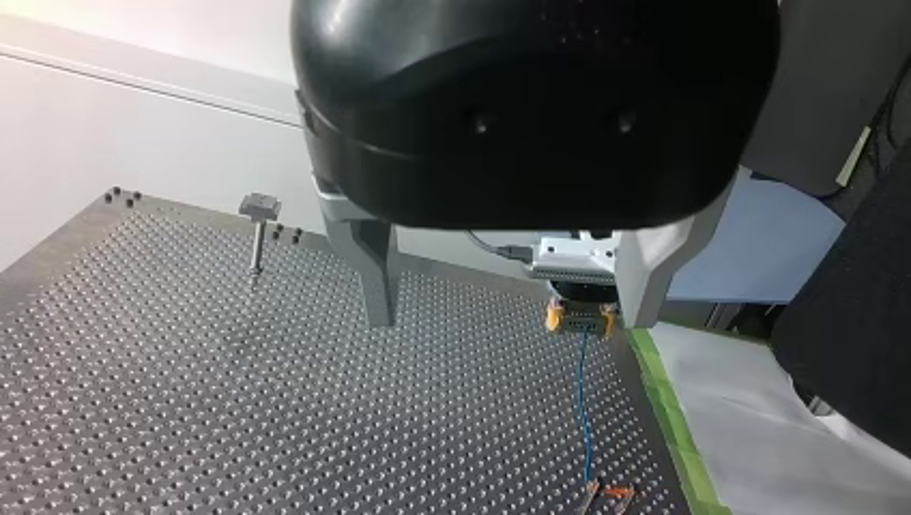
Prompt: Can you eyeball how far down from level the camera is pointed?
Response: approx. 25 degrees

